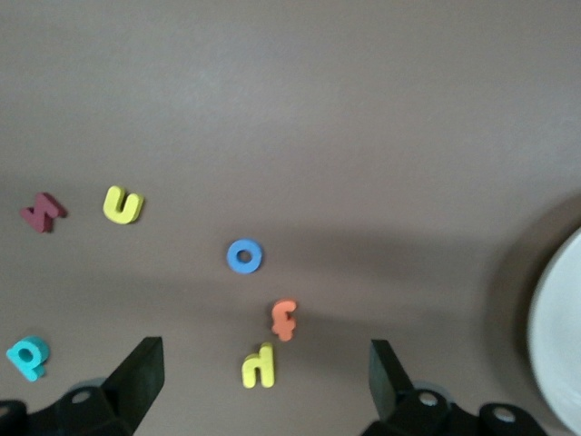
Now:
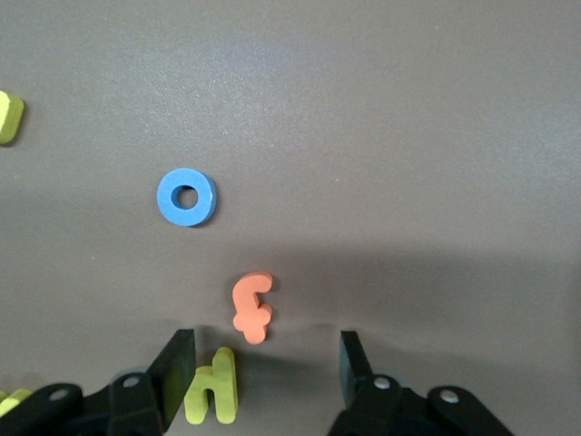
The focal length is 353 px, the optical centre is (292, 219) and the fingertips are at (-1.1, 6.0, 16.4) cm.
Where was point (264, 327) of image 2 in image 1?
[291, 331]
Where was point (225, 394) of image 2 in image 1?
[268, 369]
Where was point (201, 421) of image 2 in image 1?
[252, 386]
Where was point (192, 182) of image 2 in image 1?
[248, 248]
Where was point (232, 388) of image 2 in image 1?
[272, 366]
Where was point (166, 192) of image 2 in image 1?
[232, 253]
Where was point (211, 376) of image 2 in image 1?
[259, 359]
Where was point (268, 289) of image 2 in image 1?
[294, 309]
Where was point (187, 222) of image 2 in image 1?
[244, 271]
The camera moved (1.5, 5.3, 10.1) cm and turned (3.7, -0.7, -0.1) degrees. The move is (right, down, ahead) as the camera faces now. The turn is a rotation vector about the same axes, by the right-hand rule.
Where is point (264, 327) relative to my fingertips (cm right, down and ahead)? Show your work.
Same point in image 1: (291, 331)
Lens distortion: small
Without the rotation = (291, 331) rotated by (-3.7, 0.7, 0.1) degrees = (295, 357)
Shift in x = 295 - 264 = 31 px
Pixels from centre = 295 - 292 = 3 px
Depth = (focal length × move right - pixels from centre × move ahead) / shift = (353 × 1.5 - 3 × 10.1) / 31 = (529.5 - 30.3) / 31 = 499.2 / 31 = 16.1 cm
Right of the camera = (x - centre x) × depth / focal length = (264 - 292) × 16.1 / 353 = -1.3 cm
Down from the camera = (y - centre y) × depth / focal length = (327 - 219) × 16.1 / 353 = 4.9 cm
Offset = (right, down, depth) - fingertips = (-1.3, 4.9, 16.1) - (-1.1, 6.0, 16.4) = (-0.2, -1.1, -0.3) cm
Between the fingers? maybe
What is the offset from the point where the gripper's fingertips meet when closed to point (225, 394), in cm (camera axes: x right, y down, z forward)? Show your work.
Same point in image 1: (268, 369)
Lens distortion: small
Without the rotation = (268, 369) rotated by (-3.7, 0.7, 0.1) degrees = (271, 397)
Shift in x = 271 - 225 = 46 px
Pixels from centre = 271 - 292 = -21 px
Depth = (focal length × move right - pixels from centre × move ahead) / shift = (353 × 1.5 - (-21) × 10.1) / 46 = (529.5 - (-212.1)) / 46 = 741.6 / 46 = 16.1 cm
Right of the camera = (x - centre x) × depth / focal length = (225 - 292) × 16.1 / 353 = -3.1 cm
Down from the camera = (y - centre y) × depth / focal length = (394 - 219) × 16.1 / 353 = 8.0 cm
Offset = (right, down, depth) - fingertips = (-3.1, 8.0, 16.1) - (-1.1, 6.0, 16.4) = (-2.0, 2.0, -0.3) cm
Between the fingers? no
